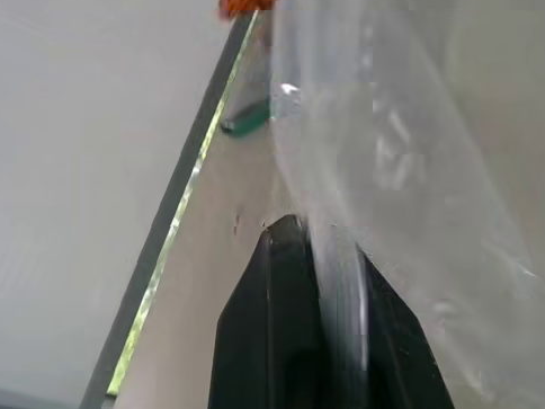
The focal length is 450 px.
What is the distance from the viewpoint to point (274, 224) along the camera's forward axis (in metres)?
0.084

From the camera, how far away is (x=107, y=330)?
704 millimetres

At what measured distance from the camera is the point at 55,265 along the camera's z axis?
65.6cm

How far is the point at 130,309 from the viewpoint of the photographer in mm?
722

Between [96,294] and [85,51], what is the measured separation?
369mm

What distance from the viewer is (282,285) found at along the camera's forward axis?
68mm

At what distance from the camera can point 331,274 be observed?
0.237ft

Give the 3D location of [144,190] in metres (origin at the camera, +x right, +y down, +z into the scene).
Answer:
(-0.204, -0.022, 0.705)

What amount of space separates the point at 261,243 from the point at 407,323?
0.089ft

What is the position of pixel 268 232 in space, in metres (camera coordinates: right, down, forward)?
(-0.001, 0.005, 0.080)

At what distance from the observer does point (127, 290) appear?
28.15 inches

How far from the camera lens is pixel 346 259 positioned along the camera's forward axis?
0.072 meters

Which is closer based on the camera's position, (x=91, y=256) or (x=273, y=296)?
(x=273, y=296)

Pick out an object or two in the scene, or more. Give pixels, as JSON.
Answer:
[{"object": "clear plastic bag", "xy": [411, 165]}]

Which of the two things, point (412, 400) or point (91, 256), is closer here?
point (412, 400)

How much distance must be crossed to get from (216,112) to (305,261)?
696 mm

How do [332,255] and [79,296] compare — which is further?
[79,296]

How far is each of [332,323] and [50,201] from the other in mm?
664
